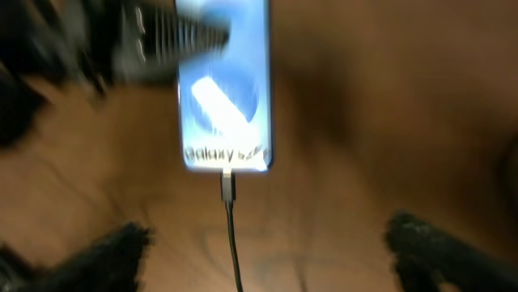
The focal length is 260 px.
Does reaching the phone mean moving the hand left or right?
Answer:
left
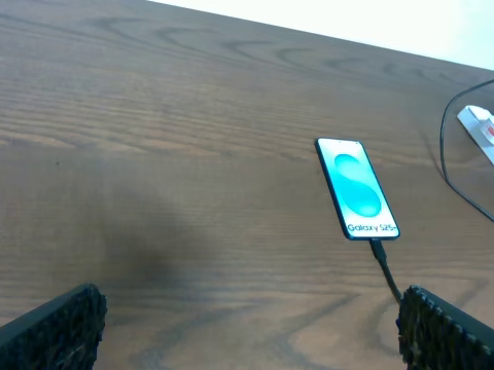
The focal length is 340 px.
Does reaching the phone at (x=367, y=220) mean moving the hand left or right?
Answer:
right
